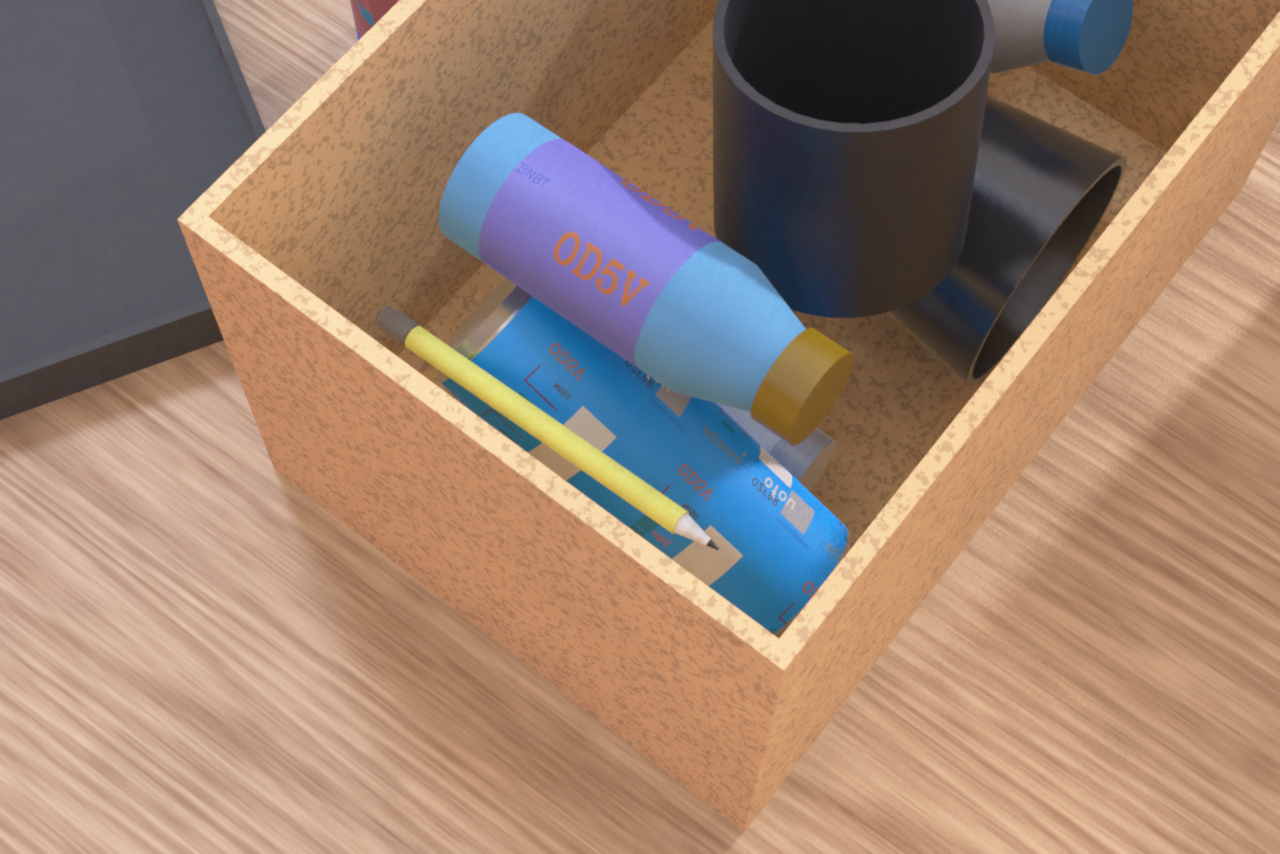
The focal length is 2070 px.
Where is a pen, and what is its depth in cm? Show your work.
Position in the image: (541, 425)
Opposite edges: (379, 312), (718, 549)
Size in pixels = √((718 − 379)² + (549 − 312)²) = 414 px
Physical size ≈ 12.4 cm
Distance = focal length × physical size ÷ size in pixels = 2070 × 12.4 ÷ 414 = 62.0 cm
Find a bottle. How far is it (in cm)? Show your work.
Position in the image: (639, 278)
Opposite edges: (461, 159), (832, 406)
Size in pixels = √((832 − 461)² + (406 − 159)²) = 446 px
Physical size ≈ 12.4 cm
Distance = focal length × physical size ÷ size in pixels = 2070 × 12.4 ÷ 446 = 57.6 cm
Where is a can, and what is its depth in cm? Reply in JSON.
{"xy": [661, 449], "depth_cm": 61.1}
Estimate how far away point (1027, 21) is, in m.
0.644
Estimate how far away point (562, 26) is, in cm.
66.5
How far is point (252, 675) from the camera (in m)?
0.672
